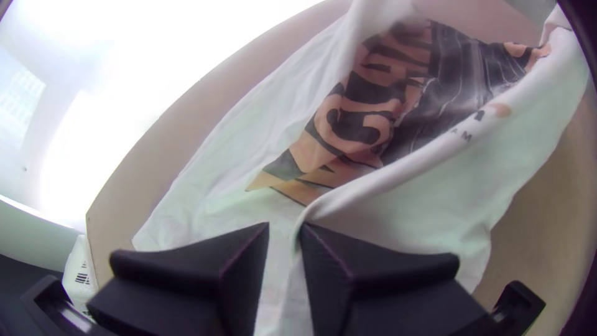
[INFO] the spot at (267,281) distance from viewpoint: 16.9 cm
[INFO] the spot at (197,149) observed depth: 25.4 cm
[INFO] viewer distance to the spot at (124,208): 27.5 cm
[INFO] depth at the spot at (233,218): 20.6 cm
